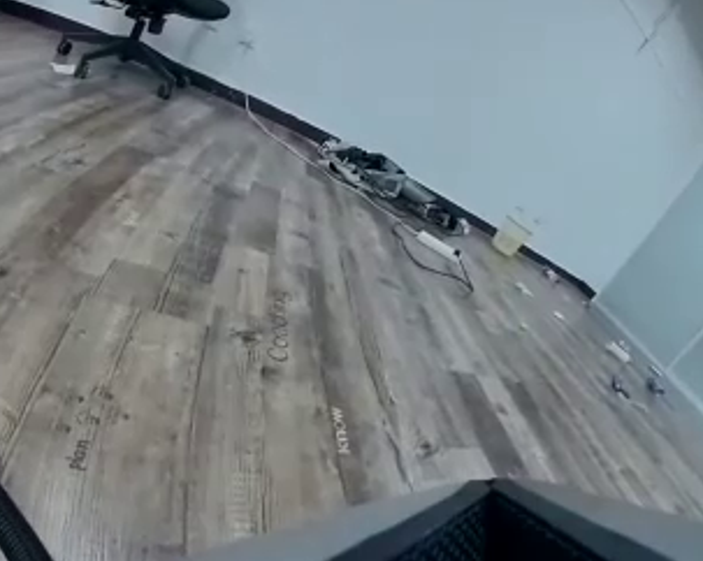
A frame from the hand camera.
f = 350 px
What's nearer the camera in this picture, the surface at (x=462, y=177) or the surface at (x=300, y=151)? the surface at (x=300, y=151)
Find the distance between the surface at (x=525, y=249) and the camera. around 2.77 metres
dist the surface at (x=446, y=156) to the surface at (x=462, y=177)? around 0.20 metres
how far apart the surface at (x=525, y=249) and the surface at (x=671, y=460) around 2.20 metres
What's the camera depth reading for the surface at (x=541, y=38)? around 1.90 metres
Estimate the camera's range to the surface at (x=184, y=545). around 0.32 metres
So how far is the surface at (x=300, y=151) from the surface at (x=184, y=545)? around 1.76 metres
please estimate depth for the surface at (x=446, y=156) around 2.31 metres
